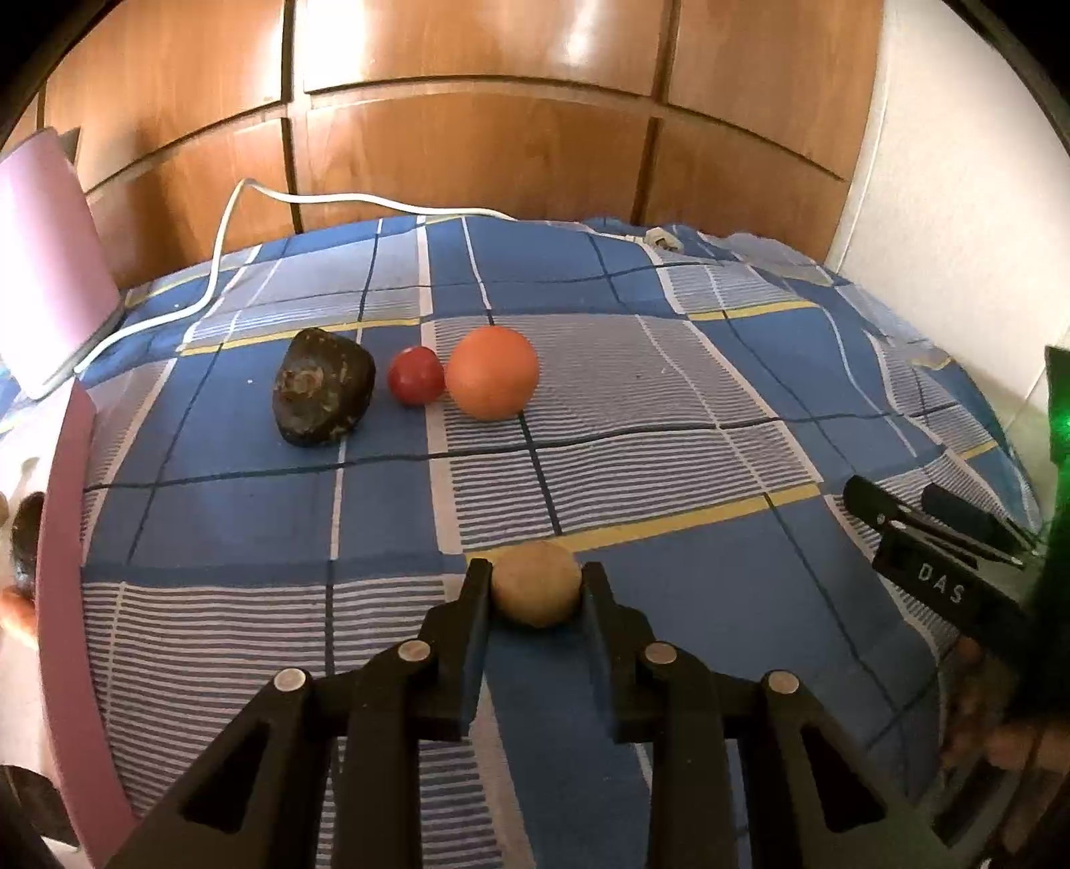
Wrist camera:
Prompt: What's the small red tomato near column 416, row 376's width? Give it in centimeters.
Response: 2.4 cm

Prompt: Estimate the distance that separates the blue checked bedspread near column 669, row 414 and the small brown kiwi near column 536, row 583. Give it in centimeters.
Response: 11.7 cm

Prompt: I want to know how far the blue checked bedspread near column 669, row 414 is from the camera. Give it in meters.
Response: 0.186 m

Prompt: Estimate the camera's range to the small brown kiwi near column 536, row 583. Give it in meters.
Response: 0.104 m

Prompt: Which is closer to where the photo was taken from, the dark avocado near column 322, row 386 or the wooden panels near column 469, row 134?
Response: The dark avocado

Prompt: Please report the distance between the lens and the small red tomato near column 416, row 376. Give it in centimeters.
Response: 15.9 cm

